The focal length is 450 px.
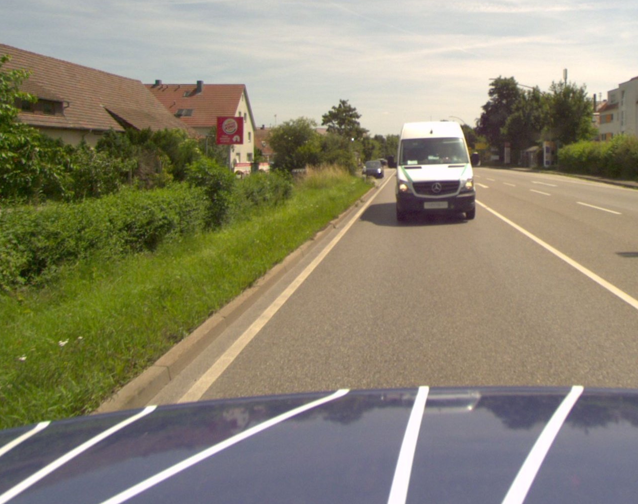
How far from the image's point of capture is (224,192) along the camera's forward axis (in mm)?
13075

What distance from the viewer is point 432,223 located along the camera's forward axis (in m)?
11.2

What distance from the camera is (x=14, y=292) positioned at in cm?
723

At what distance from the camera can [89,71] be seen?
4355 centimetres

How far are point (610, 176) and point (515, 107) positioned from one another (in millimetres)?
33439

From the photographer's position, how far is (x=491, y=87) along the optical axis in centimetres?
6603

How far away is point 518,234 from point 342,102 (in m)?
43.3

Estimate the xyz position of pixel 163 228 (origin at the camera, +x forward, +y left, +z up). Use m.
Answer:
(10.40, 3.03, 0.57)

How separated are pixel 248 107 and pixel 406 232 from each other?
5881cm

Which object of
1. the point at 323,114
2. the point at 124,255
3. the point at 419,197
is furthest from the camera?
the point at 323,114

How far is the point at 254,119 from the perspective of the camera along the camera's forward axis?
219 ft

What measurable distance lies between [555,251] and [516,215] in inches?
186

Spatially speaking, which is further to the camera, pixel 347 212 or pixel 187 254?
pixel 347 212

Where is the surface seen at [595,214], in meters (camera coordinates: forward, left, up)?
(11.04, -7.44, 0.86)

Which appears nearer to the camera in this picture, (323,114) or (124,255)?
(124,255)

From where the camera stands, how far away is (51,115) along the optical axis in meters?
34.3

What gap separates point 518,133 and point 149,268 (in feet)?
181

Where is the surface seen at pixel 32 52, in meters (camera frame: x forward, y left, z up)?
(38.39, 21.29, 15.46)

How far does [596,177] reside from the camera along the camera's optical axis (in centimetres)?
2539

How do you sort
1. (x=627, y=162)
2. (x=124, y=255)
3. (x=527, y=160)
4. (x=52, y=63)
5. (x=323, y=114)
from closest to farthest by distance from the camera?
(x=124, y=255) → (x=627, y=162) → (x=52, y=63) → (x=323, y=114) → (x=527, y=160)

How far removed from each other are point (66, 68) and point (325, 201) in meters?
35.2

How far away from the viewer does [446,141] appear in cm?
1180

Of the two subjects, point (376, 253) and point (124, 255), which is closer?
point (376, 253)
